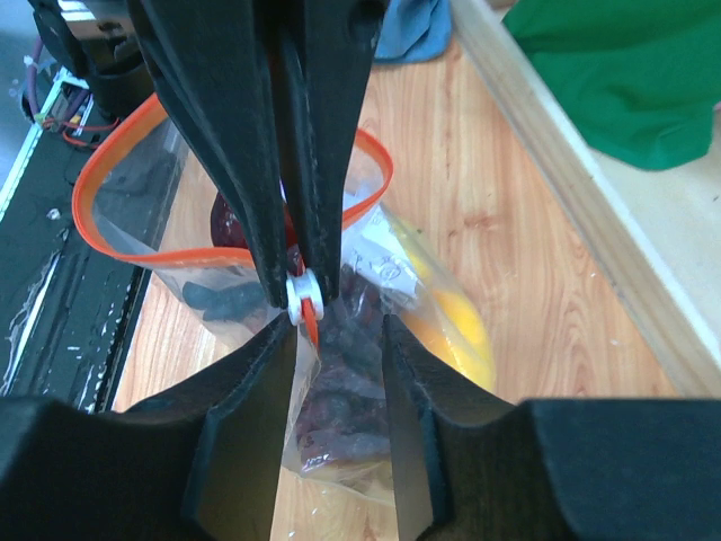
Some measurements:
Along the camera's viewing axis, the surface at (546, 327) is 15.2 inches out.
The camera depth at the surface at (713, 145) is 18.7 inches.
Relative to the camera, the surface at (270, 485) sits at a depth of 4.0 inches.
The camera depth at the surface at (225, 121) is 3.4 inches.
Between the surface at (419, 85) and the surface at (254, 355), the one more in the foreground is the surface at (254, 355).
A string stretched from the surface at (270, 485) to the surface at (419, 85) would measure 17.8 inches.
The Euclidean distance from the surface at (546, 327) to the surface at (290, 118) measures 13.9 inches.
Measured in 3D, the distance from the surface at (713, 145) to the surface at (254, 355) is 22.8 inches.
